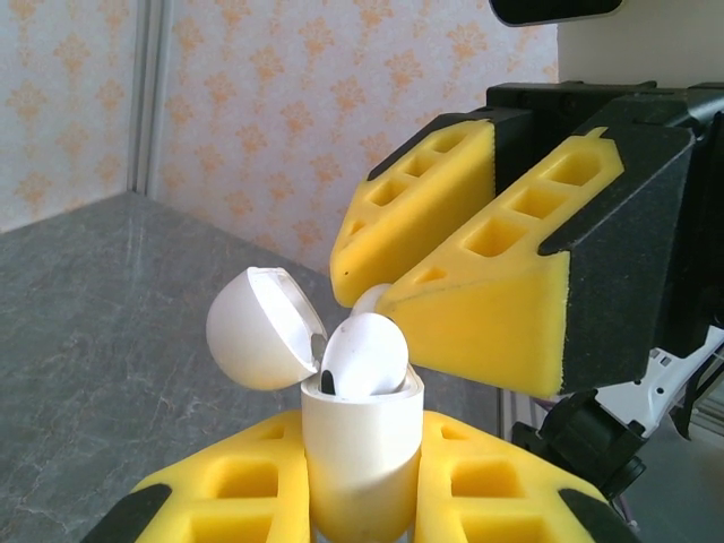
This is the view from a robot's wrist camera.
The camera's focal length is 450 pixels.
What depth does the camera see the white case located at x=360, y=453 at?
2.6 inches.
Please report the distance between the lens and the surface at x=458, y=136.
It's about 5.1 inches away.
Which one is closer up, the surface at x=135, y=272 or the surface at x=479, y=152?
The surface at x=479, y=152 is closest.
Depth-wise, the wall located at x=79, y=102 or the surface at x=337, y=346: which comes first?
Should be the surface at x=337, y=346.
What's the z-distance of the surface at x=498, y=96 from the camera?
It's roughly 5.7 inches from the lens.
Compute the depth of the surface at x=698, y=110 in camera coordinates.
Its depth is about 3.6 inches.
